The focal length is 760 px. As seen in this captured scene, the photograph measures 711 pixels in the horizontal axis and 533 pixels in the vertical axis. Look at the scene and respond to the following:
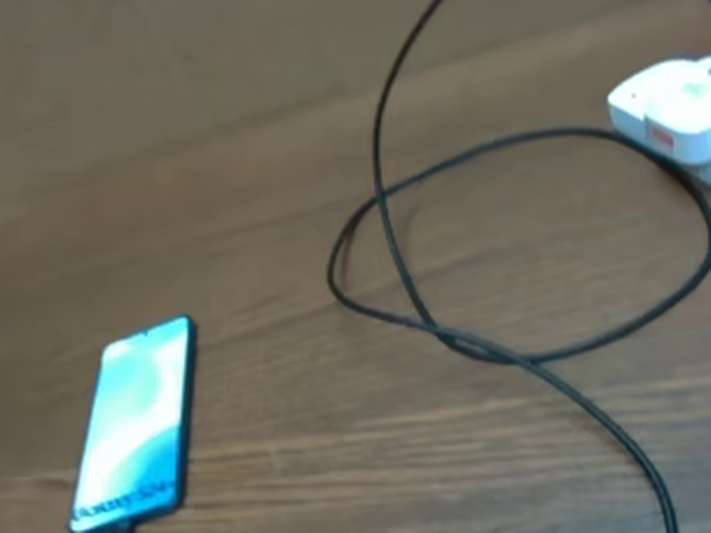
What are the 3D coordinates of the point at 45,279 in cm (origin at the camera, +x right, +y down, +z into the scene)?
(-28.1, 1.2, 67.8)

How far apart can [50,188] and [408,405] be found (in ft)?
1.811

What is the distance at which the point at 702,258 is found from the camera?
1.376 feet

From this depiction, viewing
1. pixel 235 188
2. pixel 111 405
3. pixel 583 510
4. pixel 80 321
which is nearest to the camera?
pixel 583 510

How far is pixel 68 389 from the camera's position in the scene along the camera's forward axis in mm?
548

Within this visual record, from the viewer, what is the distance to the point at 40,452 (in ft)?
1.677

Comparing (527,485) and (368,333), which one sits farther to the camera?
(368,333)

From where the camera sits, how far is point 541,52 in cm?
63.3

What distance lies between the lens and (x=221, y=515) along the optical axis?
416 millimetres

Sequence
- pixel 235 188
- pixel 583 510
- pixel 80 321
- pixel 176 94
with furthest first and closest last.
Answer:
pixel 176 94 → pixel 235 188 → pixel 80 321 → pixel 583 510

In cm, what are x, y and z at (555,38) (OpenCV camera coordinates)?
(16.6, -19.0, 64.3)

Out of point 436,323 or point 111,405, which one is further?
point 111,405

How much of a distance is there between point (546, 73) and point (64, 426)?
17.74 inches

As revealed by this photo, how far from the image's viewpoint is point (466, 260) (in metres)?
0.489

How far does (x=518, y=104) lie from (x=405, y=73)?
5.33 inches

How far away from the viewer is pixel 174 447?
45.4 cm

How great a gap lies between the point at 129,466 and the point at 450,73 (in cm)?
41.8

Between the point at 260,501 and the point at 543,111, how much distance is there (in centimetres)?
35.1

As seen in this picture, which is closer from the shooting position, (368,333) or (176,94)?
(368,333)

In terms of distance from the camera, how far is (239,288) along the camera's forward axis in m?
0.557

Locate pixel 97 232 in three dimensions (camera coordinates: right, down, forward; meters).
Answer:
(-0.241, -0.031, 0.703)

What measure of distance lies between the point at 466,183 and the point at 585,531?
0.908 feet

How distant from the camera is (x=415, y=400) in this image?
16.68 inches
